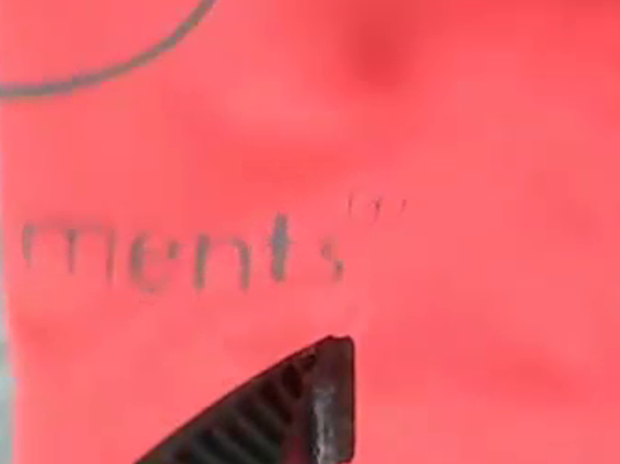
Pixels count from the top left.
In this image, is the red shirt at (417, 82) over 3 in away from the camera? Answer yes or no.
Yes.
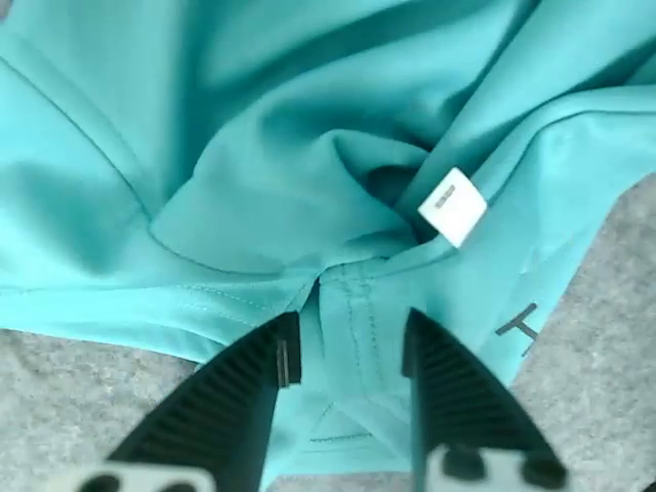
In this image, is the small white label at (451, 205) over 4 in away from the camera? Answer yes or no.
Yes.
